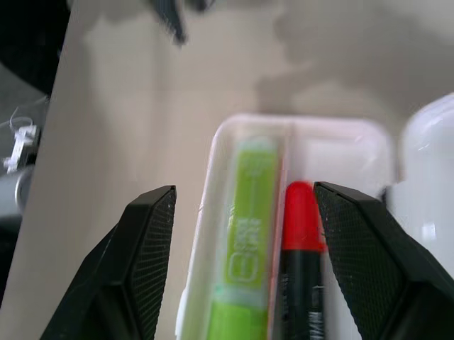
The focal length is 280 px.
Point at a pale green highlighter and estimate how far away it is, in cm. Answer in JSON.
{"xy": [238, 316], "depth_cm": 12.2}
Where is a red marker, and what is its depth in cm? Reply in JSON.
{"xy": [301, 244], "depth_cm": 12.5}
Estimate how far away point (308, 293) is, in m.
0.12
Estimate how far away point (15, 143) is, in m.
1.05
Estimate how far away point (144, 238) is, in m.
0.07
